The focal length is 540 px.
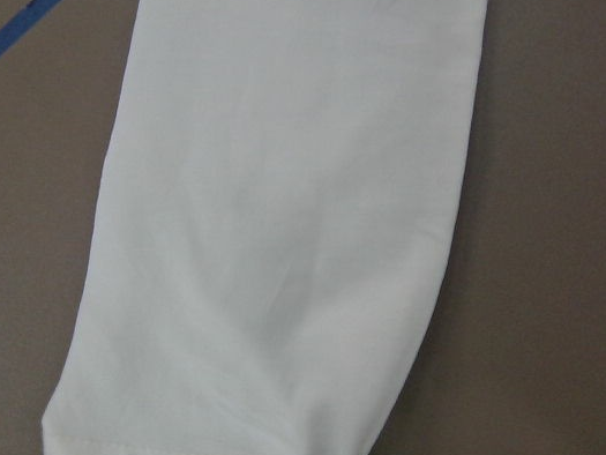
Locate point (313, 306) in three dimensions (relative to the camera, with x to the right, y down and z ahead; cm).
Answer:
(0.3, 2.5, 17.2)

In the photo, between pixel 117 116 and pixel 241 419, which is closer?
pixel 241 419

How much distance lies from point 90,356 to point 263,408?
0.062 m

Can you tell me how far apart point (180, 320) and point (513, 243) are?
0.361 feet

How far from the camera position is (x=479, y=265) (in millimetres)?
168

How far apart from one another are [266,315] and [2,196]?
0.110 metres

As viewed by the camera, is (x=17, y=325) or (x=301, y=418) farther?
(x=17, y=325)

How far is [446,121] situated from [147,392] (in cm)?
13.2

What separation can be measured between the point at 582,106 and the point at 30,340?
20.1cm

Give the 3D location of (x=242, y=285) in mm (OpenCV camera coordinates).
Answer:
(-20, 19, 178)

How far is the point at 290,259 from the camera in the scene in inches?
6.97

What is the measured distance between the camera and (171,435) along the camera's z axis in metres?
0.171

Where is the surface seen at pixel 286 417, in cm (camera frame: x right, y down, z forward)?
(-0.5, 5.7, 16.3)

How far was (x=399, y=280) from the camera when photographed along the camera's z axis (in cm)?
17.0

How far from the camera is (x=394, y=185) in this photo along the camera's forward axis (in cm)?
17.7

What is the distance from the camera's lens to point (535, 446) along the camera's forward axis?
0.156 metres

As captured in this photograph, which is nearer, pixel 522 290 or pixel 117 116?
pixel 522 290

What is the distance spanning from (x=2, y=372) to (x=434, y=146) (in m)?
0.166

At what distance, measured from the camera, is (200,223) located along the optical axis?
18.5cm

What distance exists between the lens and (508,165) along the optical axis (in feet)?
0.568

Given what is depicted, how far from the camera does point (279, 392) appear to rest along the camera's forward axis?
0.166 metres
